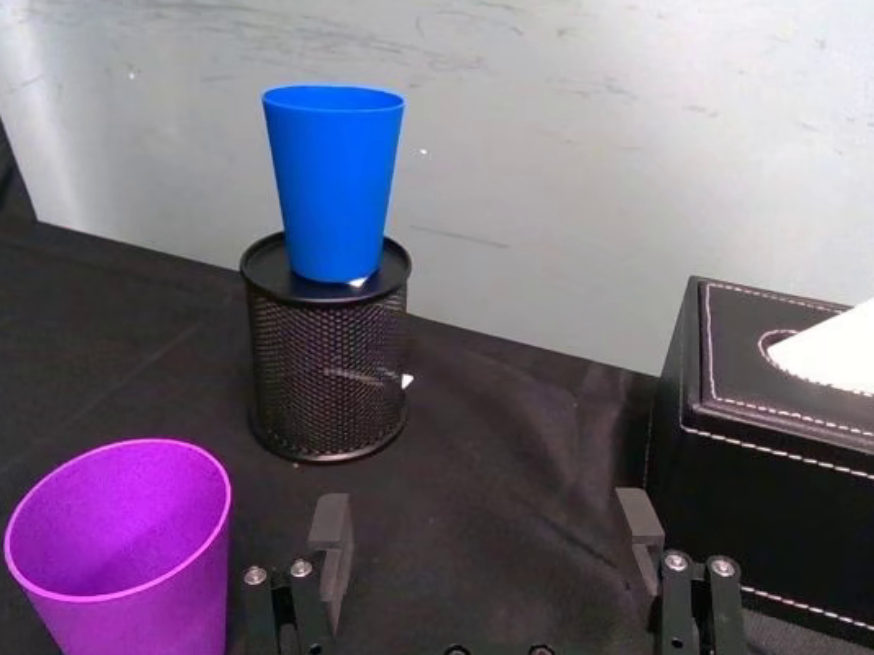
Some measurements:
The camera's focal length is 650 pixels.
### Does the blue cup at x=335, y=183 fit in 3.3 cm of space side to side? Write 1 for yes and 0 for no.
0

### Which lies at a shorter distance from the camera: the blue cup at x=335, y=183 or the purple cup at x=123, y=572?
the purple cup

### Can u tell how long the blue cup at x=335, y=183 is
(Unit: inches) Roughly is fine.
4 in

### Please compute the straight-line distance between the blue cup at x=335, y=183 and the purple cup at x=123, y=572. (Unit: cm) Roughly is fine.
17 cm

